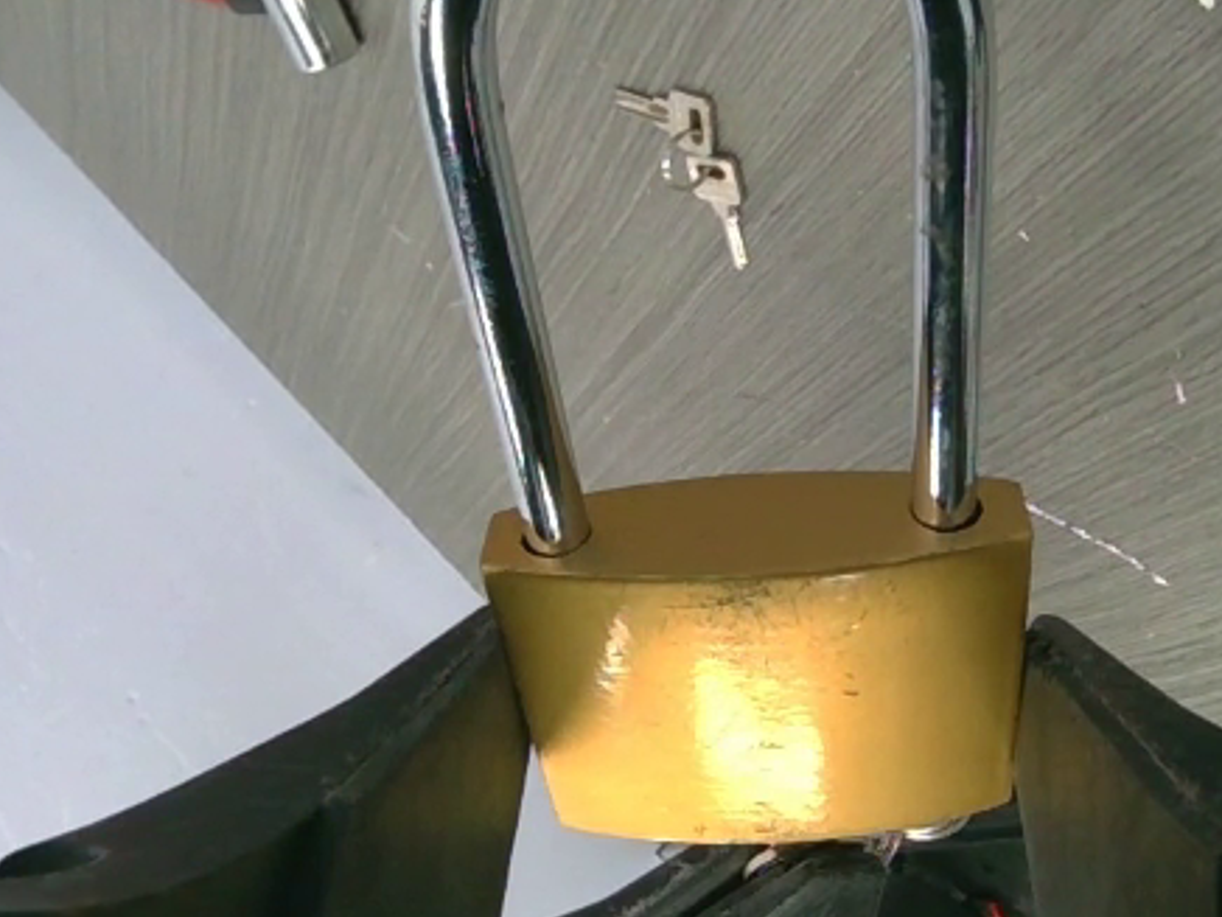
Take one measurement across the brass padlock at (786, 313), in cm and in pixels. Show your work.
Real span ≈ 4.6 cm
Edges: (479, 339), (977, 297)
Apparent span = √((977 − 479)² + (339 − 297)²) = 500 px
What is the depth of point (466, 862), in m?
0.12
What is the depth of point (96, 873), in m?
0.07
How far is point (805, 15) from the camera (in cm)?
31.3
